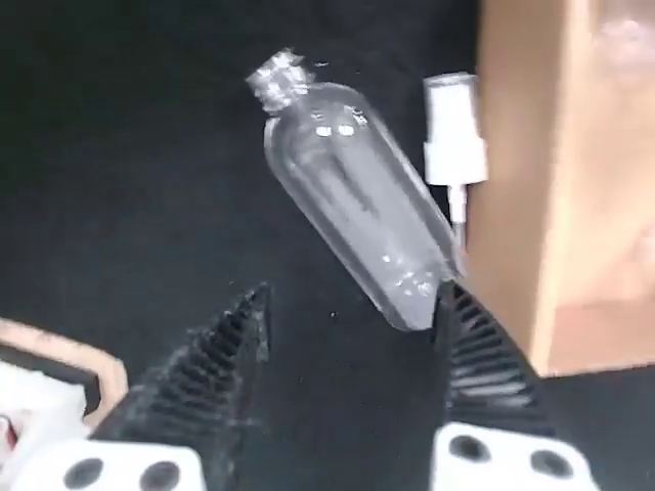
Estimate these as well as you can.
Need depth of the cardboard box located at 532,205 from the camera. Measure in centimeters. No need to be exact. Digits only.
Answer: 16
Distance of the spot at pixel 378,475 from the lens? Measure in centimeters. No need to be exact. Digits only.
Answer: 24
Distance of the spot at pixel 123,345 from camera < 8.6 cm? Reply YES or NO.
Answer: NO
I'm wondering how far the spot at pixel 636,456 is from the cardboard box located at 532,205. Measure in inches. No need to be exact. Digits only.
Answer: 9
